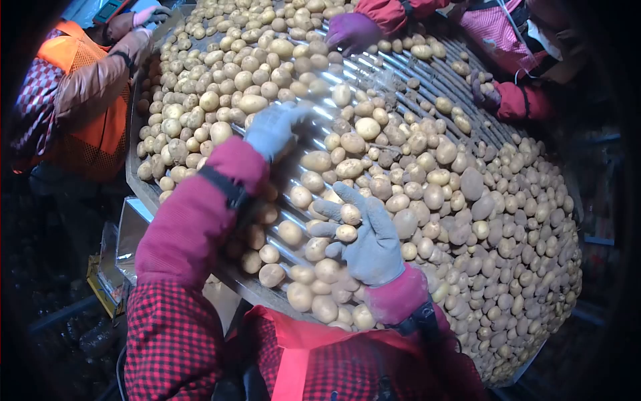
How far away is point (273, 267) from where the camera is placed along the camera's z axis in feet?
1.176

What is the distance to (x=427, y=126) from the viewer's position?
0.378m

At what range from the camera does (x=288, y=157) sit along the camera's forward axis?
397mm

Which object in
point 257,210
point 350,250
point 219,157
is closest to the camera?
point 219,157

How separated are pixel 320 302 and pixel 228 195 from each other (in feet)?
0.812

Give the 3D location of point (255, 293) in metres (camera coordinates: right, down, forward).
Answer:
(-0.110, 0.166, 0.343)

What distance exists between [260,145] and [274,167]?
0.091m

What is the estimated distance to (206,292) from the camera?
56.7cm

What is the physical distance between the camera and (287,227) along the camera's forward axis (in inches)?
14.05

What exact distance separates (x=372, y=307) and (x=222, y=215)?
25.4cm

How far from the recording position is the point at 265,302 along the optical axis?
1.114 feet

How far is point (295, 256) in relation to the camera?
1.293 ft

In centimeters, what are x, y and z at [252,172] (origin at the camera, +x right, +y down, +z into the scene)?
(-8.3, -4.1, 26.2)

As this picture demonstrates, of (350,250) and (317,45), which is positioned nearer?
(350,250)

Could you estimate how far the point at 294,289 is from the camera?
35.9 cm

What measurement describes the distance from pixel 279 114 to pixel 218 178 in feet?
0.450

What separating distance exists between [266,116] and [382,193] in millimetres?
230

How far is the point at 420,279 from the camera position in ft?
0.829

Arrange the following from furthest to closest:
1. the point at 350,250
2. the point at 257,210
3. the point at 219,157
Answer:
the point at 257,210 > the point at 350,250 > the point at 219,157

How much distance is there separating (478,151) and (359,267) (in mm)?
427

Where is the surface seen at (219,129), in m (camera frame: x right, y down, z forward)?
(-0.187, -0.143, 0.352)

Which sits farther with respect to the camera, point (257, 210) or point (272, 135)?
point (257, 210)
